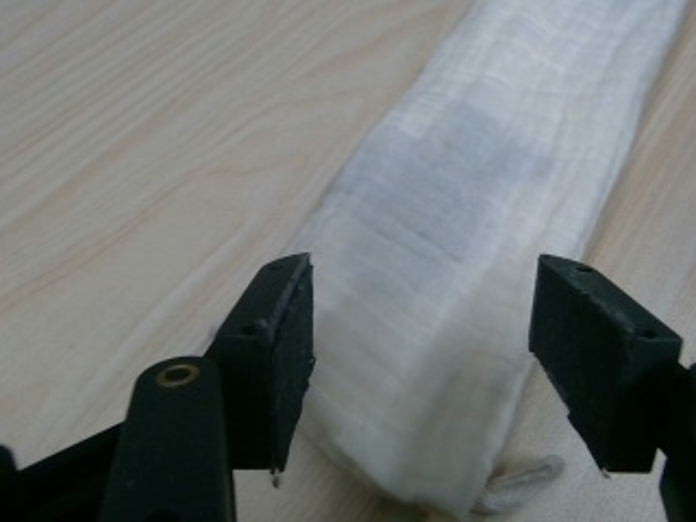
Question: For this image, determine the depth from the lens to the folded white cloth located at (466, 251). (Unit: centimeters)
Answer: Approximately 14.9 centimeters.

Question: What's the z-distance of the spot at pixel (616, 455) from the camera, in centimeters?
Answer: Approximately 7.1 centimeters.

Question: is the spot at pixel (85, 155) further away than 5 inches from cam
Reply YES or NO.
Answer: YES.

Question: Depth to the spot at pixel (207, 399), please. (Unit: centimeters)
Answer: Approximately 6.2 centimeters.

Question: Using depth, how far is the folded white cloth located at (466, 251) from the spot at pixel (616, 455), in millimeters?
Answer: Approximately 85 millimeters.

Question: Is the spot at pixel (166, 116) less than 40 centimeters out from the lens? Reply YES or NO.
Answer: YES.

